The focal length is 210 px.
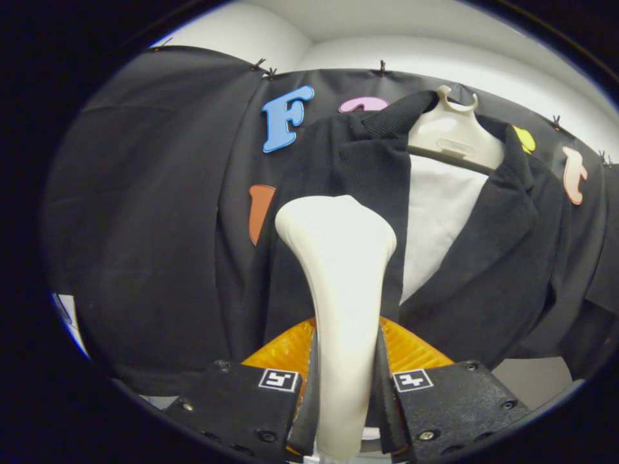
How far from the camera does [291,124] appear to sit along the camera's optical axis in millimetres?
747

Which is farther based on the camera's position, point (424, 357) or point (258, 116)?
point (258, 116)

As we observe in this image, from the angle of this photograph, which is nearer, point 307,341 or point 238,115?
point 307,341

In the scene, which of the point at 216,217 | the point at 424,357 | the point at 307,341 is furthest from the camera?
the point at 216,217

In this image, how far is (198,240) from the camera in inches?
31.60

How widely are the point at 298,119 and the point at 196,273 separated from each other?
847 millimetres

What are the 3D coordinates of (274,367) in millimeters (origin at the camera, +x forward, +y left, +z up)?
(81, 22, -76)

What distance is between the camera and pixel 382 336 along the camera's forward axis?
0.342 feet

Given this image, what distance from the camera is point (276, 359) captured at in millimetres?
87

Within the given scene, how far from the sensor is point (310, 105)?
69.3 cm

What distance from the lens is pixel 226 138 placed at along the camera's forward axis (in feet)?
2.55

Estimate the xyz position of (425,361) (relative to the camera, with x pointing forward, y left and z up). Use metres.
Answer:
(0.072, -0.053, -0.076)

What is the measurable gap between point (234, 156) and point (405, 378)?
95.3cm

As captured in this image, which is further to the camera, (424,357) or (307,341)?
(307,341)

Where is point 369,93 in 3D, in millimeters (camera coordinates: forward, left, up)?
(572, -182, 590)

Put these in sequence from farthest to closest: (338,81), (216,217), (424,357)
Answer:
(216,217) > (338,81) > (424,357)

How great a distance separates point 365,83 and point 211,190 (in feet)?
2.58

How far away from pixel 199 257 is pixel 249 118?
73.0cm

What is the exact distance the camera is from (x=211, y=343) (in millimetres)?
863

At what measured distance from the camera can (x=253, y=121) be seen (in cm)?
79.4

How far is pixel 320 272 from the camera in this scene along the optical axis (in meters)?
0.12

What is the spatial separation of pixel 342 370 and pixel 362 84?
2.923ft

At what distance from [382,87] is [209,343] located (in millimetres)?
1535
